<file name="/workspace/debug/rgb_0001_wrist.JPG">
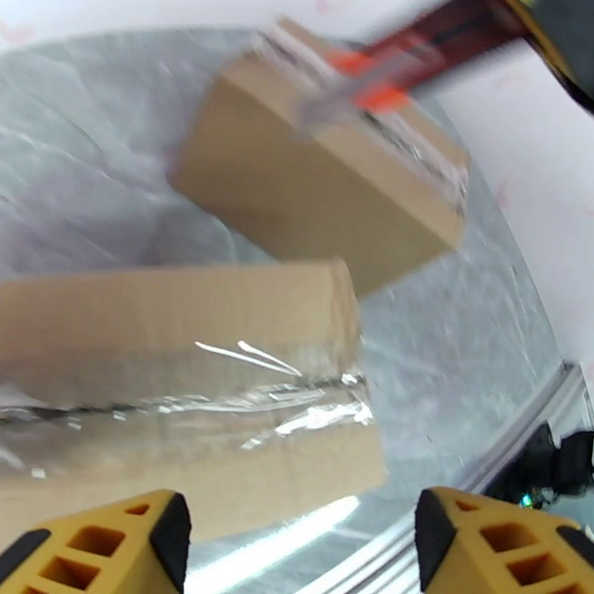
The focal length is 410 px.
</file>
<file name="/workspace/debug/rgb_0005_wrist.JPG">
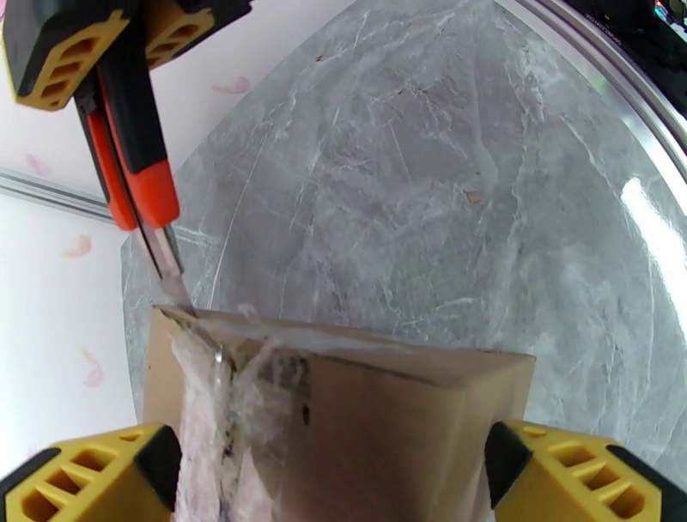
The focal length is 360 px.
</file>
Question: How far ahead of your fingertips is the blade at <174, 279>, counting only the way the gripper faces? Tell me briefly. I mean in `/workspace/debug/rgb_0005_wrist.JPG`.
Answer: About 0.043 m, forward only.

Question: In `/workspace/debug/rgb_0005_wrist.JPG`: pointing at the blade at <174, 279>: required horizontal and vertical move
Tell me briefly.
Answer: Move 0.057 m left and 0.028 m up.

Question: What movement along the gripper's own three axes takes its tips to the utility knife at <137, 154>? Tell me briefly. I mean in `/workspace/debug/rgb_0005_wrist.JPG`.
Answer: That's 0.058 m left, 0.073 m up and 0.035 m forward.

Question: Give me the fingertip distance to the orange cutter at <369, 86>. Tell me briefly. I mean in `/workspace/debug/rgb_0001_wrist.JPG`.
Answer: The fingertips are 0.152 m from the orange cutter at <369, 86>.

